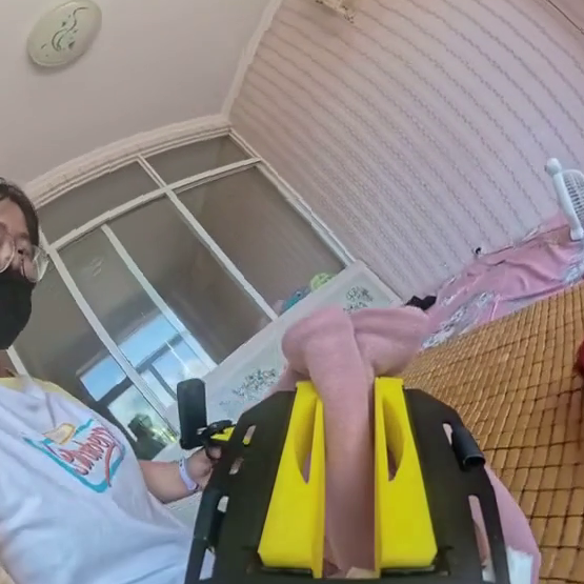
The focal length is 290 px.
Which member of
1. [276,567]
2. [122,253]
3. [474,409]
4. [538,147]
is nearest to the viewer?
[276,567]

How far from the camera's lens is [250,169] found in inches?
102.82

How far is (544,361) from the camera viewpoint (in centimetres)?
45.1

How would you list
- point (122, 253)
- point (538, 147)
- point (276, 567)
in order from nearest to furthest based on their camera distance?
1. point (276, 567)
2. point (538, 147)
3. point (122, 253)

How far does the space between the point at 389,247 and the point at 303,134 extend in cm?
112.7

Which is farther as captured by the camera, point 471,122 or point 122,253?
point 122,253

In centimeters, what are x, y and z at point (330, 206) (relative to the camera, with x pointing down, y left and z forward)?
(-70.0, -29.5, 239.9)

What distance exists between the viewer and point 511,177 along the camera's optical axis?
139.4 cm

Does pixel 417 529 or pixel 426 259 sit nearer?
pixel 417 529

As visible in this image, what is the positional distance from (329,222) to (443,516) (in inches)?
99.43

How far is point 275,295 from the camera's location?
7.141ft

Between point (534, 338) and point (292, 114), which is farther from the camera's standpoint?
point (292, 114)

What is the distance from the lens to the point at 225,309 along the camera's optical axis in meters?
1.98

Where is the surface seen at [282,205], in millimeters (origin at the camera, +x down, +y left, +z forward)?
(-739, 94, 2549)

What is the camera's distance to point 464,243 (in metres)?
1.77

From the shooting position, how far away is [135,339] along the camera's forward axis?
5.660 feet

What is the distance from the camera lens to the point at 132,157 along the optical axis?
2224 mm

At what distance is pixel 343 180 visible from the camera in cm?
220.7

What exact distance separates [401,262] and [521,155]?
1151 millimetres

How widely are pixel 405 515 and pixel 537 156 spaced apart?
1.96 meters

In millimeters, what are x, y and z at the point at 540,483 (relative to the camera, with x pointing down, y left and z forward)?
(241, -336, 242)

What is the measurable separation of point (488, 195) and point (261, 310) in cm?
164.2

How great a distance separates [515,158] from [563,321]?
1.34 m
